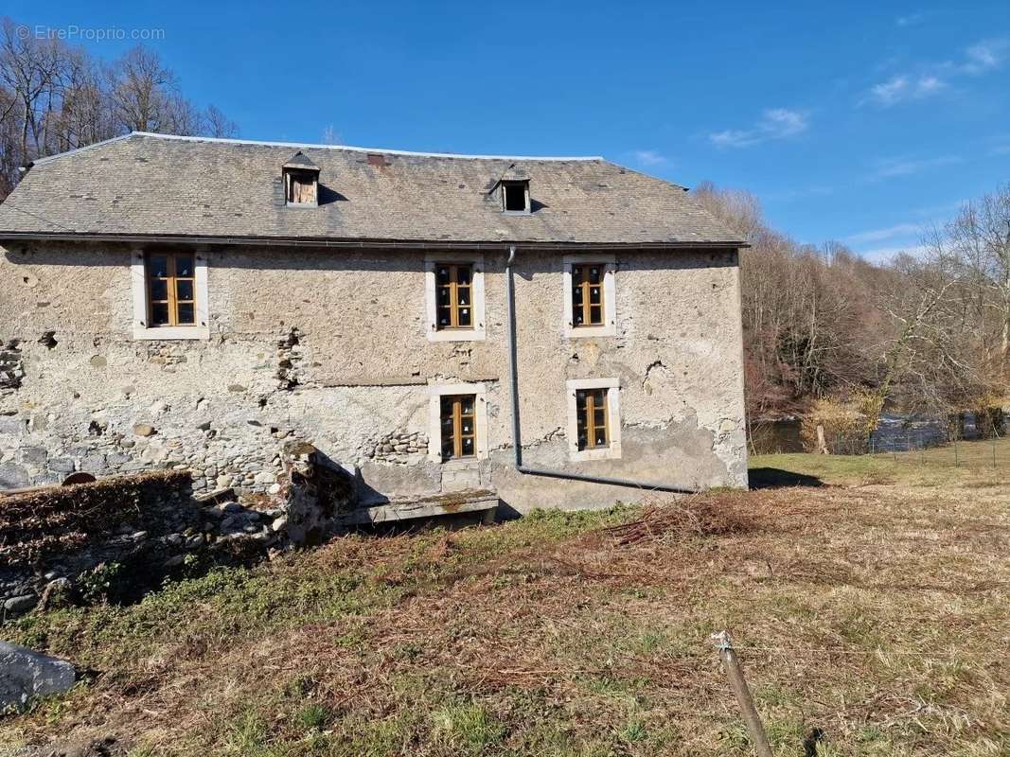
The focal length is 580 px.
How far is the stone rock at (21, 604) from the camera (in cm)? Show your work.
Edge pixels: (2, 609), (39, 598)
True size ≈ 38.7 cm
Size in pixels = √((39 - 2)² + (609 - 598)²) = 39 px
Depth = focal length × true size / size in pixels = 580 × 38.7 / 39 = 575.5 cm
